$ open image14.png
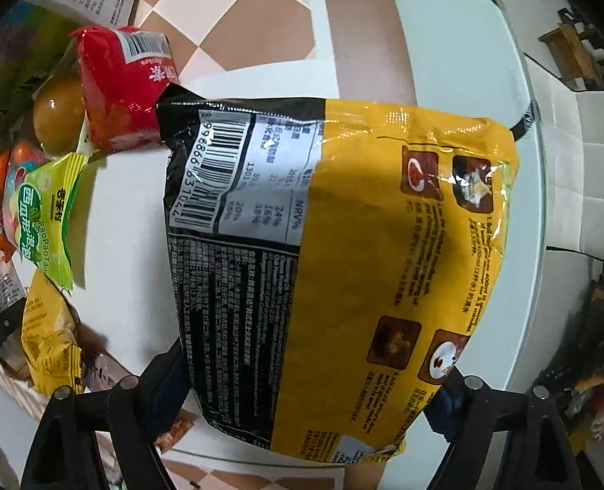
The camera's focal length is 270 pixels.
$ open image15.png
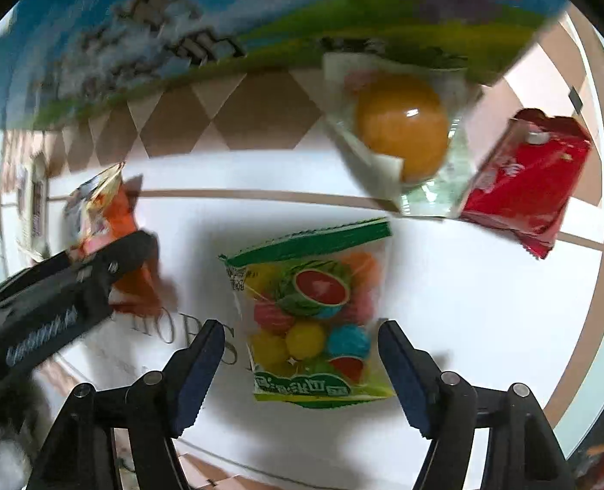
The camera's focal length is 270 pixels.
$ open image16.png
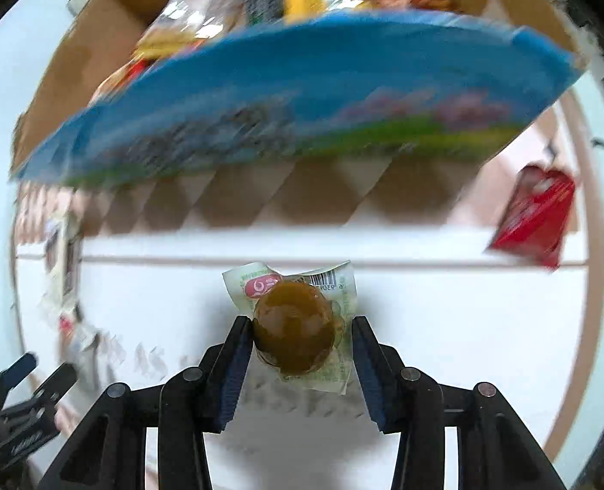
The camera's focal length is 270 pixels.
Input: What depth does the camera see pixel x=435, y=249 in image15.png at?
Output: ~122 mm
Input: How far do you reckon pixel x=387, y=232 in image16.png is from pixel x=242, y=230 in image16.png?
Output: ~92 mm
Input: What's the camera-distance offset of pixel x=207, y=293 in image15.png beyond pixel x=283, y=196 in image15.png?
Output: ~22 mm
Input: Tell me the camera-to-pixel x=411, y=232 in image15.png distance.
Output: ~123 mm
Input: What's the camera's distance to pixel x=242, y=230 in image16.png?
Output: ~174 mm
